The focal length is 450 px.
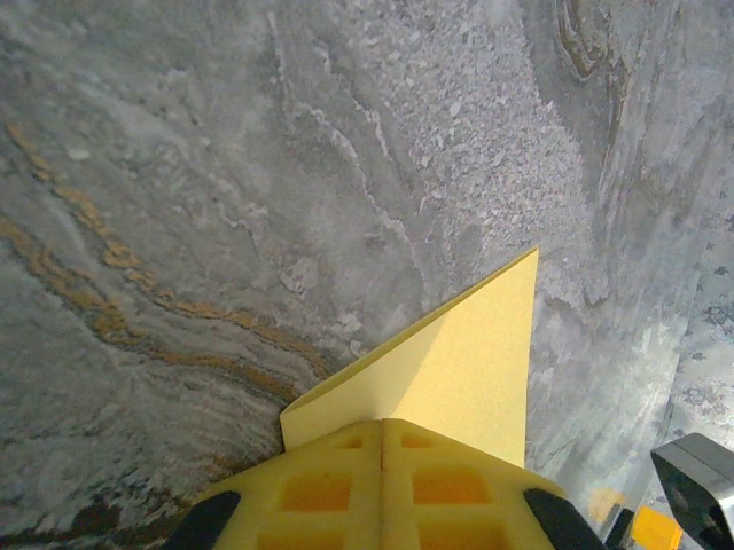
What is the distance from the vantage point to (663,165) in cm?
24.2

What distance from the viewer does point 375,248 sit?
0.273 ft

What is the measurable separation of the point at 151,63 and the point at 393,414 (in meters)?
0.08

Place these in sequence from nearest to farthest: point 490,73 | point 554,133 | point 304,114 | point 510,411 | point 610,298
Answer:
1. point 304,114
2. point 490,73
3. point 554,133
4. point 510,411
5. point 610,298

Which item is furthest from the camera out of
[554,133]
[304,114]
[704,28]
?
[704,28]

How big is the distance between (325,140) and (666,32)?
0.20m

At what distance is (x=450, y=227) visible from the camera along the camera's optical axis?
100 millimetres

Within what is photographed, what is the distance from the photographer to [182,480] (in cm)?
6.4

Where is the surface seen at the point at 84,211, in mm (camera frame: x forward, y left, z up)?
(47, 31, 7)

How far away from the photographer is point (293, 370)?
7.5 cm

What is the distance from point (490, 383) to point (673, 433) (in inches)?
24.35

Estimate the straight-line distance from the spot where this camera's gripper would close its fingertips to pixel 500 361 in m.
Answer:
0.06

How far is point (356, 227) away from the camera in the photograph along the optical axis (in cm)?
7.8

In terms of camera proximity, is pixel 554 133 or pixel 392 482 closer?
pixel 392 482

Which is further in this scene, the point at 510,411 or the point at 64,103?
the point at 510,411

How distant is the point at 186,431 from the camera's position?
62 mm

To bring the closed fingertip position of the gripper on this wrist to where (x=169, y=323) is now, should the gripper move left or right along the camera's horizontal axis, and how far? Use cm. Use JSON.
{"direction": "left", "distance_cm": 2.7}

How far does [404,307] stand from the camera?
0.09 metres

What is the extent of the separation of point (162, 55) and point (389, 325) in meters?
0.06

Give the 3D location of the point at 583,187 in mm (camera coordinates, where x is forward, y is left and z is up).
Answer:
(157, -74, 31)

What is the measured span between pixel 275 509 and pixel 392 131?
0.205 ft

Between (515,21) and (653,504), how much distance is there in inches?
25.69

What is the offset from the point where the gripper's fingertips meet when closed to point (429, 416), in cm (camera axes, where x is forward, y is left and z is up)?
(1.8, -1.3, 0.0)

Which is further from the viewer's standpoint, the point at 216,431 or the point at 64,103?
the point at 216,431

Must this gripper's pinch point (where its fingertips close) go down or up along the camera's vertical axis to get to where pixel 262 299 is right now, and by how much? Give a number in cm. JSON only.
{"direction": "up", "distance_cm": 3.1}

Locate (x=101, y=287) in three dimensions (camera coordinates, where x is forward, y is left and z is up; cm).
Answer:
(5.0, 3.1, -0.1)

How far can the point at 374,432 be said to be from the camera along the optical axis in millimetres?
83
